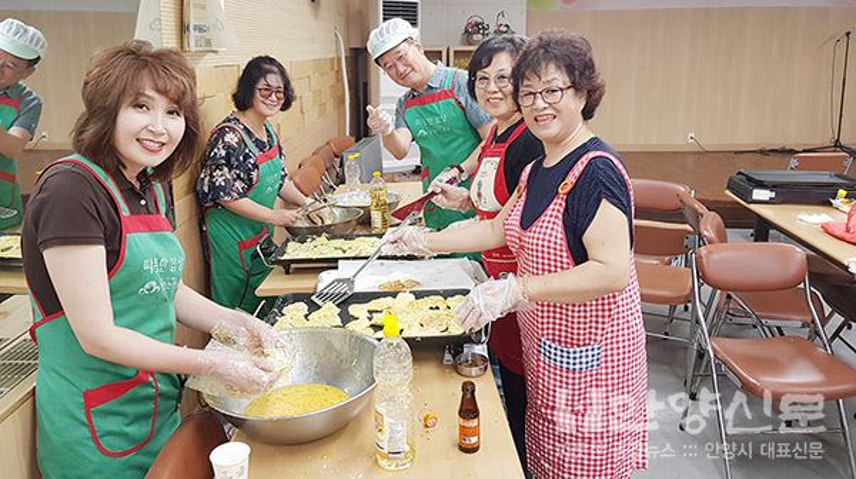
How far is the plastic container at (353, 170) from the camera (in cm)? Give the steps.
Edge pixels: (351, 152), (354, 188)
Physical size ≈ 22.4 cm
Apparent size = √((354 − 351)² + (188 − 152)²) = 36 px
Focal length ≈ 670 px
Distance = focal length × physical size ÷ apparent size = 670 × 22.4 ÷ 36 = 416.9 cm
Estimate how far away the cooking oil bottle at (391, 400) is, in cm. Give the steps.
Edge pixels: (392, 312), (394, 470)
Physical size ≈ 32.0 cm
Apparent size = √((394 − 392)² + (470 − 312)²) = 158 px
Distance = focal length × physical size ÷ apparent size = 670 × 32.0 ÷ 158 = 135.7 cm
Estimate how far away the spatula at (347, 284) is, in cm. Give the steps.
Edge pixels: (315, 303), (418, 217)
Physical size ≈ 41.3 cm
Apparent size = √((418 − 315)² + (303 − 217)²) = 134 px
Distance = focal length × physical size ÷ apparent size = 670 × 41.3 ÷ 134 = 206.5 cm
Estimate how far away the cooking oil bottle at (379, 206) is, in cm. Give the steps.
Edge pixels: (377, 170), (380, 233)
Physical size ≈ 28.9 cm
Apparent size = √((380 − 377)² + (233 − 170)²) = 63 px
Distance = focal length × physical size ÷ apparent size = 670 × 28.9 ÷ 63 = 307.3 cm
